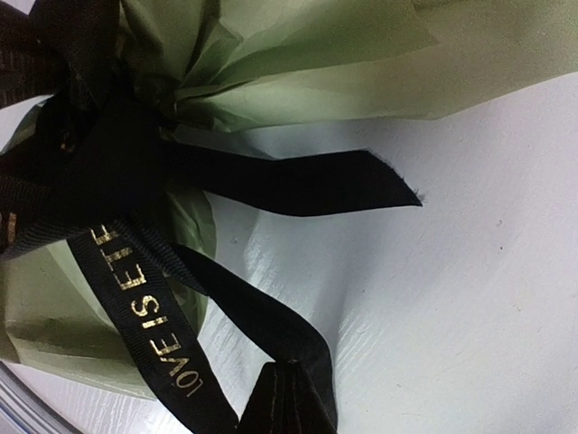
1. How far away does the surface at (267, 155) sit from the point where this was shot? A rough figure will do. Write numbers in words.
One hundred thirty millimetres.
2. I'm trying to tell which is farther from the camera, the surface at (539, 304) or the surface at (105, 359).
The surface at (539, 304).
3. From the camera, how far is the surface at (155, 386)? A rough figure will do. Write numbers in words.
Ninety millimetres.
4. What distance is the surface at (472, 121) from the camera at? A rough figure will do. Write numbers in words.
One hundred sixteen millimetres.
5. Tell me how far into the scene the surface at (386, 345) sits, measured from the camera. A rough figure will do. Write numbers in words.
One hundred forty-two millimetres.
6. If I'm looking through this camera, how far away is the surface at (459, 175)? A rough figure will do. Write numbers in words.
One hundred twenty-two millimetres.
